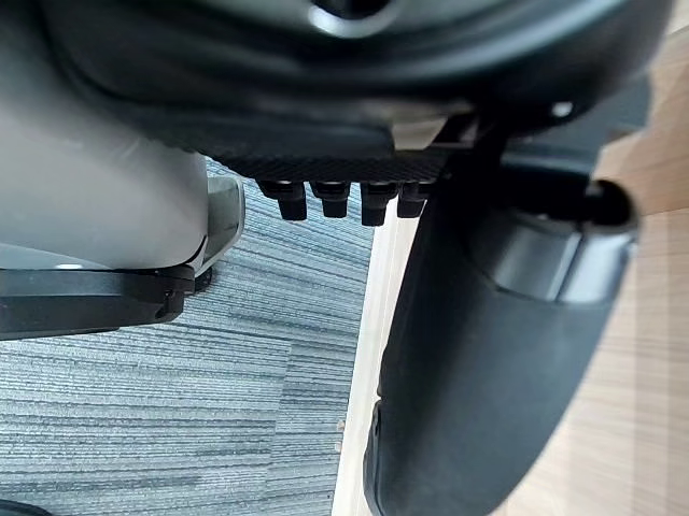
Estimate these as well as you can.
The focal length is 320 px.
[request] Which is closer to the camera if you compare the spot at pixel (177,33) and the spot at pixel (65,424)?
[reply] Measured from the camera, the closer of the spot at pixel (177,33) and the spot at pixel (65,424) is the spot at pixel (177,33).
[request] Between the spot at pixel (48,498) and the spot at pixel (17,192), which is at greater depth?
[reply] Of the spot at pixel (48,498) and the spot at pixel (17,192), the more distant from the viewpoint is the spot at pixel (48,498).
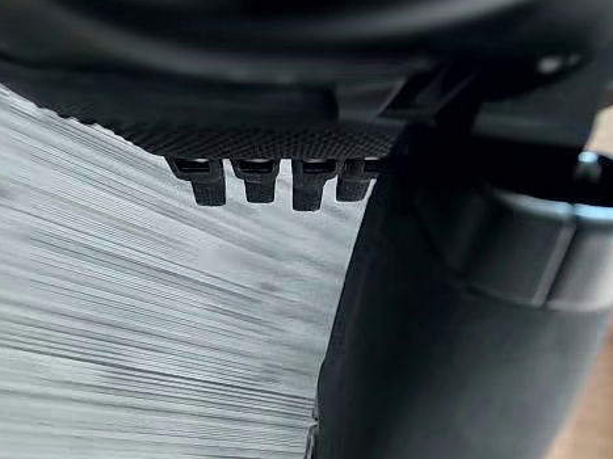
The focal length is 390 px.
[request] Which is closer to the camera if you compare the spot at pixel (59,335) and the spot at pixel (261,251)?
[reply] Measured from the camera, the closer of the spot at pixel (59,335) and the spot at pixel (261,251) is the spot at pixel (59,335).
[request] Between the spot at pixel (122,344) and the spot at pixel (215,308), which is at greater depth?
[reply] Of the spot at pixel (122,344) and the spot at pixel (215,308), the more distant from the viewpoint is the spot at pixel (215,308).
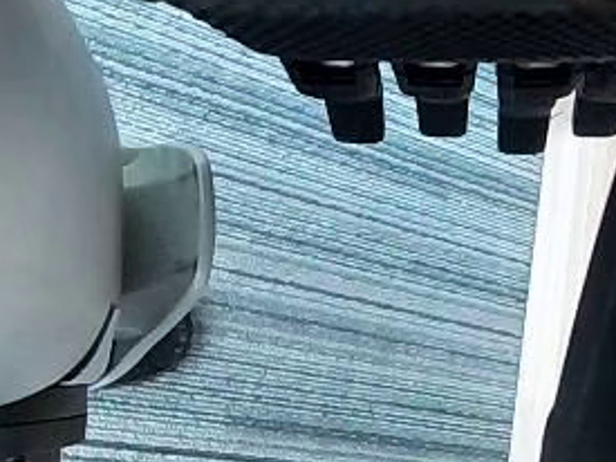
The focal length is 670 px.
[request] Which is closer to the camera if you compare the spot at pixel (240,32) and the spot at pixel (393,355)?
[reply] Measured from the camera, the closer of the spot at pixel (240,32) and the spot at pixel (393,355) is the spot at pixel (240,32).
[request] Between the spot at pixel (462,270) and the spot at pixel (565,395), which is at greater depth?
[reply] Of the spot at pixel (462,270) and the spot at pixel (565,395), the more distant from the viewpoint is the spot at pixel (462,270).
